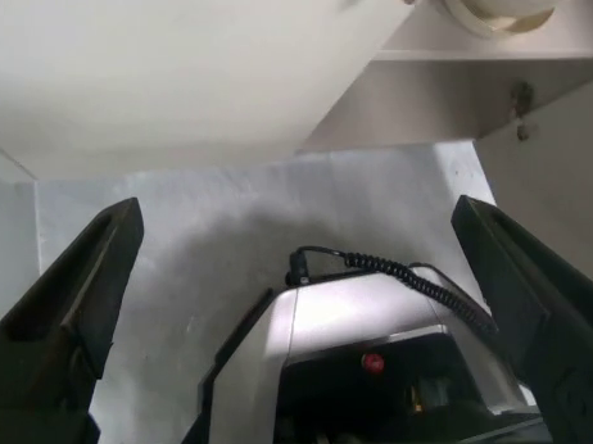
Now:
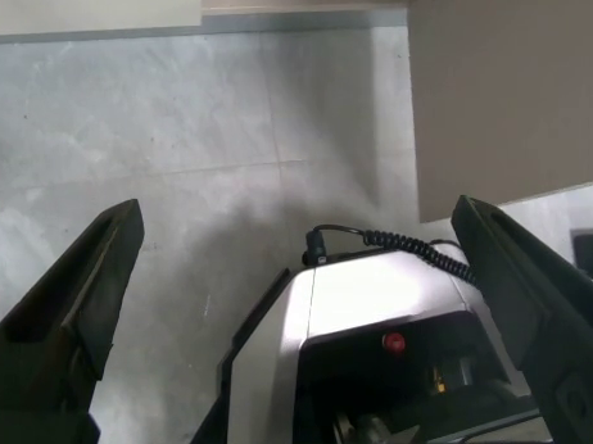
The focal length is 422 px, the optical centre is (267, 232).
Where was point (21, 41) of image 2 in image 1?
hidden
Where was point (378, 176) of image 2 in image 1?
hidden
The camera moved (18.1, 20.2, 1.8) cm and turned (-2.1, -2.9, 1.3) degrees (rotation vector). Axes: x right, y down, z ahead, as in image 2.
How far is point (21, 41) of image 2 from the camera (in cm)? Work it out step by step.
In image 1: hidden, so can't triangulate
Estimated depth ≈ 75.7 cm
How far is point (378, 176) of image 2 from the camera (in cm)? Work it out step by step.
In image 1: hidden, so can't triangulate
Estimated depth ≈ 84.6 cm
